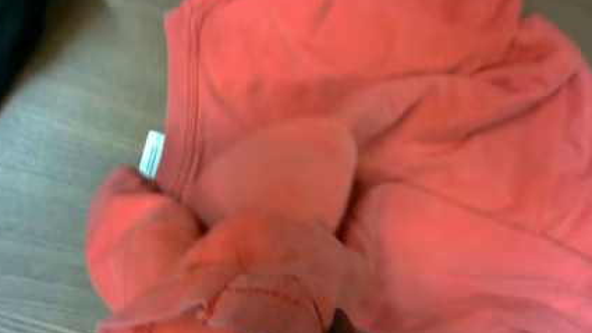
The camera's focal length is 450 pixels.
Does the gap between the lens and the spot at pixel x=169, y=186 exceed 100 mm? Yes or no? yes
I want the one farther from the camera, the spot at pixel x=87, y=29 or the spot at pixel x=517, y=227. It's the spot at pixel x=517, y=227.
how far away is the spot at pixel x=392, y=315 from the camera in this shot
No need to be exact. It's 353 mm away.
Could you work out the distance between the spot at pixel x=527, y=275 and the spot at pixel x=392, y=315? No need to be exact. About 132 mm apart.
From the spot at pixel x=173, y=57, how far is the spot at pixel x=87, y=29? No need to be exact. My estimate is 63 mm.
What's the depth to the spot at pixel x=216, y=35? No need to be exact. 353 mm.
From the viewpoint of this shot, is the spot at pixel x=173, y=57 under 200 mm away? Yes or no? no
